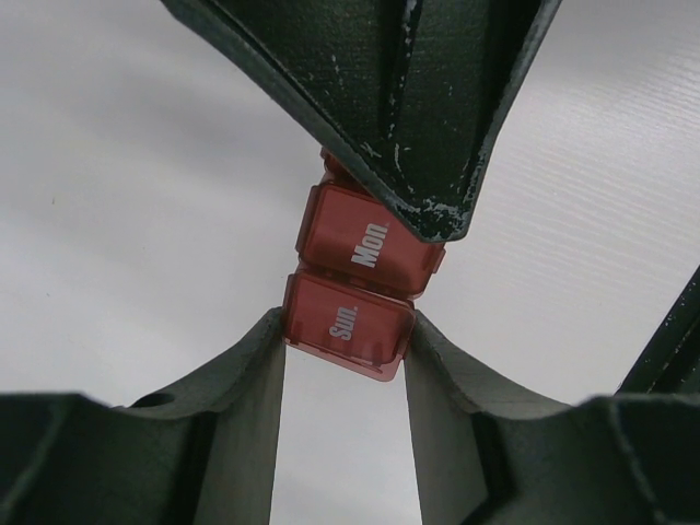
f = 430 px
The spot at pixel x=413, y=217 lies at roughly 0.096 m from the camera.
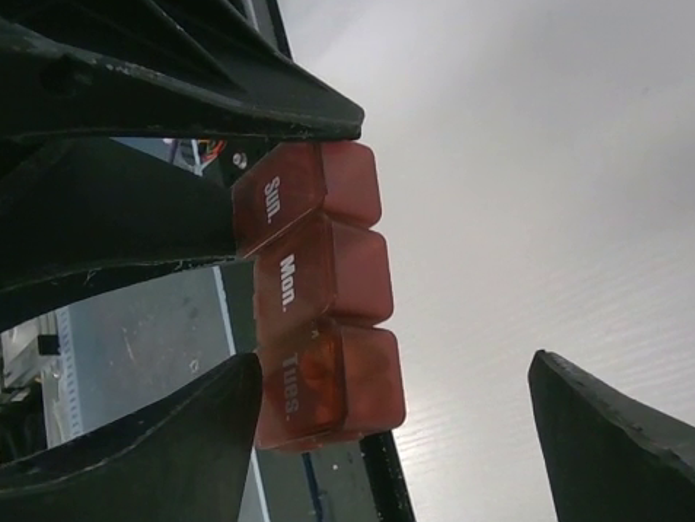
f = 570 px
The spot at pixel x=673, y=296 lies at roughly 0.266 m from the camera.
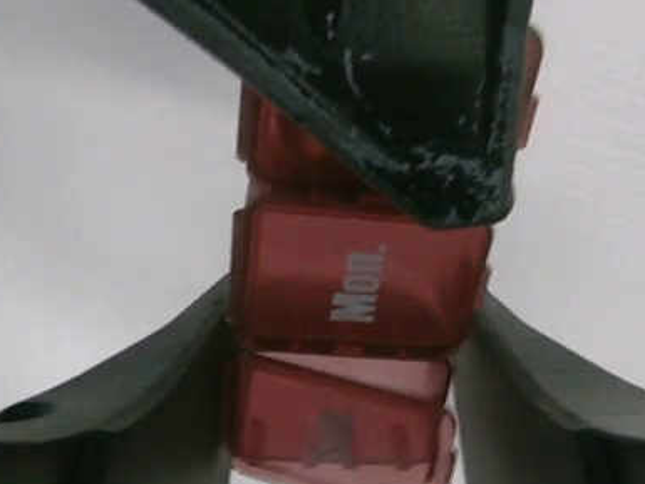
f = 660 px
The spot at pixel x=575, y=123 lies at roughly 0.281 m from the camera.
